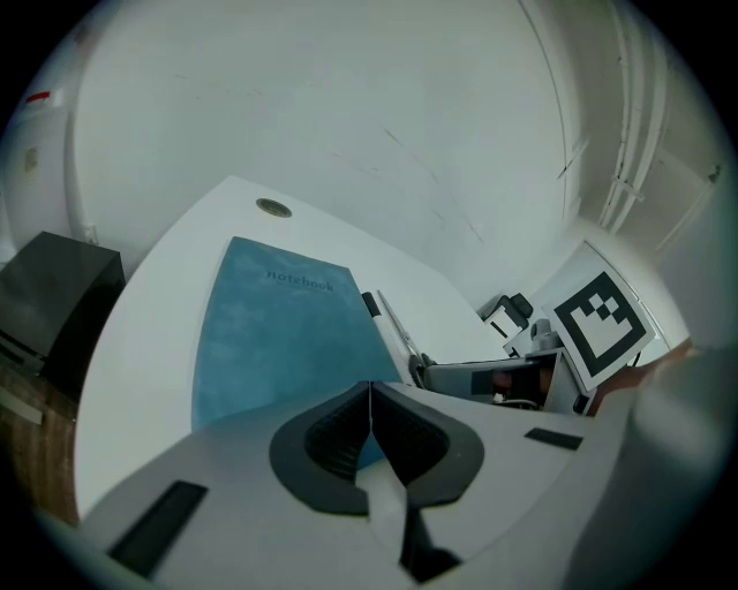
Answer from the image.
Q: Estimate how far from the lens the spot at column 235, row 402 is. Use centimeters. Roughly is fine. Return JSON.
A: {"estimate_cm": 7}
Q: How far is the spot at column 355, row 399 from the spot at column 374, row 326 (centimeters)? Roughly is fine. Return JSON.
A: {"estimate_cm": 10}
Q: What's the spatial distance between the spot at column 516, row 280 and the spot at column 235, row 402 (centimeters)? Roughly is fine. Return JSON.
A: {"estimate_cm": 252}
Q: Is the spot at column 516, row 280 nearer to the point the photo was taken from than the spot at column 408, row 184? Return JSON.
A: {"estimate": false}
Q: how far away is the spot at column 413, row 264 from the camera in this shot
Use centimeters. Roughly is fine. Return JSON.
A: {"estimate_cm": 57}
